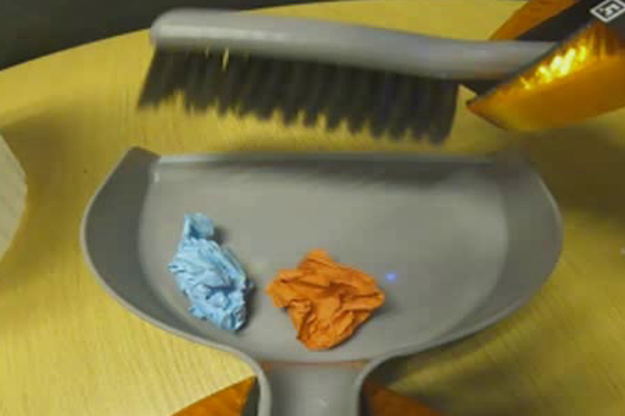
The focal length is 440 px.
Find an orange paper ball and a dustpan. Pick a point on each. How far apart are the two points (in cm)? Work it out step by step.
Orange paper ball: pixel (325, 296), depth ~ 18.1 cm
Dustpan: pixel (402, 215), depth ~ 22.0 cm
Difference across the image ~ 5.6 cm
Depth difference = 22.0 - 18.1 = 3.9 cm
Straight-line distance = sqrt(difference across the image**2 + depth difference**2) = sqrt(5.6**2 + 3.9**2) = 6.8 cm
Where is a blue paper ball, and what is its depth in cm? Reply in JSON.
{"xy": [209, 271], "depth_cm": 19.1}
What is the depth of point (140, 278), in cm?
18.9
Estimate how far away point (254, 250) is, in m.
0.210
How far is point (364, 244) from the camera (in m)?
0.210
